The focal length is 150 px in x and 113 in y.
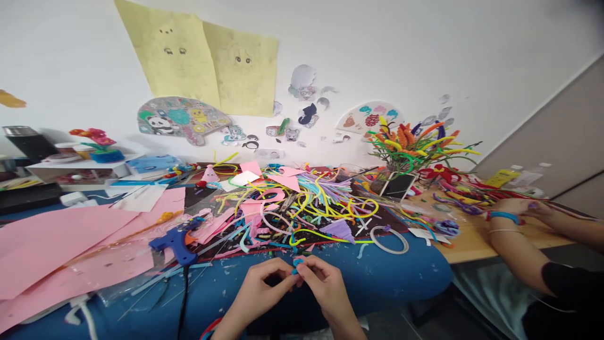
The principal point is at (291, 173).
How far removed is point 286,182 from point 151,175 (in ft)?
1.627

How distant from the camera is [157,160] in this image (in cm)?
57.3

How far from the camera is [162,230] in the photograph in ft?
1.132

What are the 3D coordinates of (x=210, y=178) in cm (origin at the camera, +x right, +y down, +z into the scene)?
(-29.4, 2.6, 54.4)

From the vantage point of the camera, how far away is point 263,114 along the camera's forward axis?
593 millimetres

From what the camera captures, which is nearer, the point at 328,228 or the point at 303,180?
the point at 328,228

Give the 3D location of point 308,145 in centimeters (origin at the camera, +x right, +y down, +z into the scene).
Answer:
(8.4, -17.7, 71.9)

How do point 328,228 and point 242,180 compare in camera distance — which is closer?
point 328,228

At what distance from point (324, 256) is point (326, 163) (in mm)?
574

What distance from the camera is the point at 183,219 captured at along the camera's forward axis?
1.268 ft

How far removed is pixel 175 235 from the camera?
1.045ft

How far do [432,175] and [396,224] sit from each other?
1.423 feet

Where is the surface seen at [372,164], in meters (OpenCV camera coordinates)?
(0.481, -0.075, 0.874)

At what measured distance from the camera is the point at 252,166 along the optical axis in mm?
628

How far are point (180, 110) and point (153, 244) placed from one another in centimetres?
55.7

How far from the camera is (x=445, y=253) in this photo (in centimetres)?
41.3

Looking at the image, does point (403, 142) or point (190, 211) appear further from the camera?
point (403, 142)

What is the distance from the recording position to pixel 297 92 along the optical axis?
1.822 ft

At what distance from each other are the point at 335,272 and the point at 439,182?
0.891 metres

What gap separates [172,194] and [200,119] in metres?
0.374

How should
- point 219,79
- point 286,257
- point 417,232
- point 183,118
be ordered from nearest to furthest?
point 286,257 < point 417,232 < point 219,79 < point 183,118

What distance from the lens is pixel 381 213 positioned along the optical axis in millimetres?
488

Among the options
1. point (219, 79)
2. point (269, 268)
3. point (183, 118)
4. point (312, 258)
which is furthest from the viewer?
point (183, 118)
